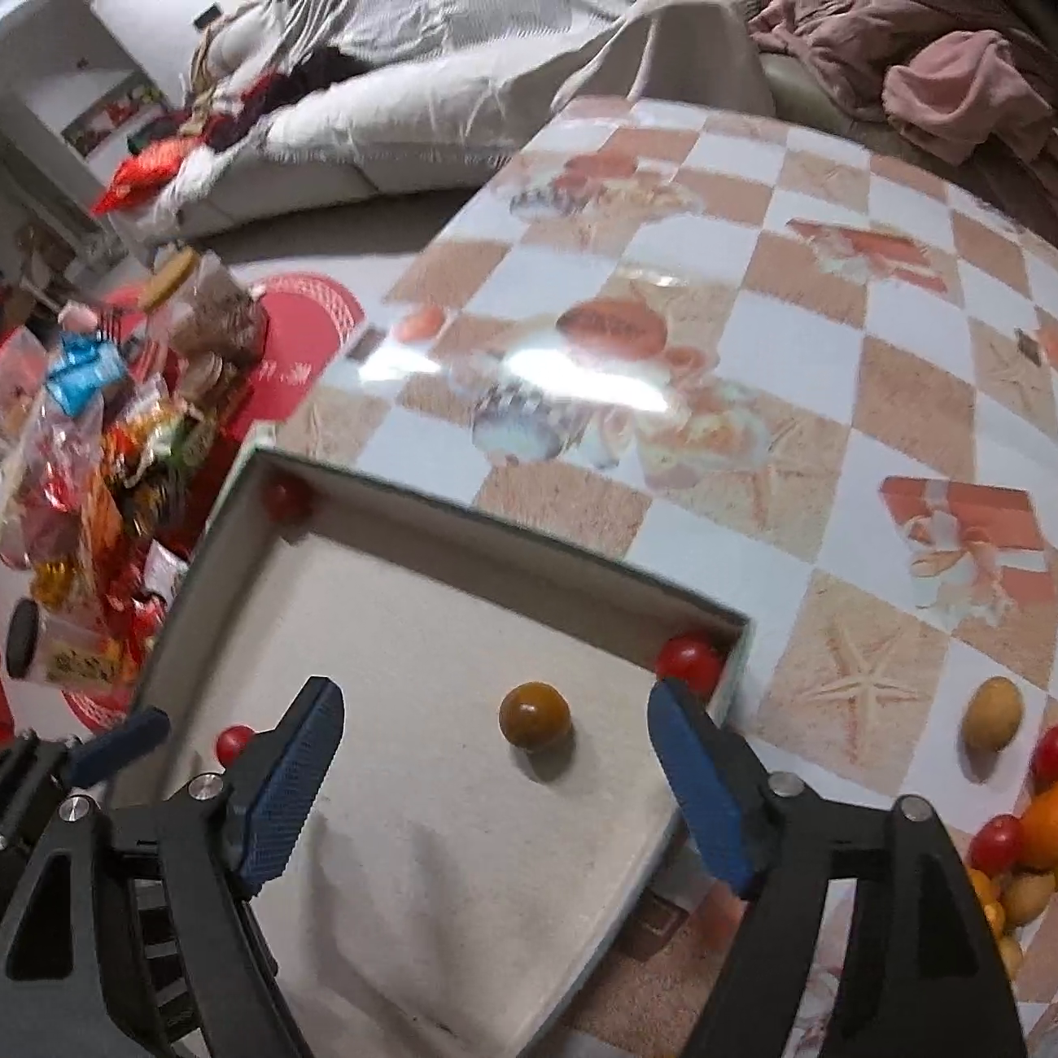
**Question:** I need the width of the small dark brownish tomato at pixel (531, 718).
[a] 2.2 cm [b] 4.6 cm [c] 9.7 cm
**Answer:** [a]

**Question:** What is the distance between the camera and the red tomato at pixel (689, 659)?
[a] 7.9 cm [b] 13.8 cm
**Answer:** [b]

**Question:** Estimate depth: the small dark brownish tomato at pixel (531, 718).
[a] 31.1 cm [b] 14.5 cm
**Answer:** [b]

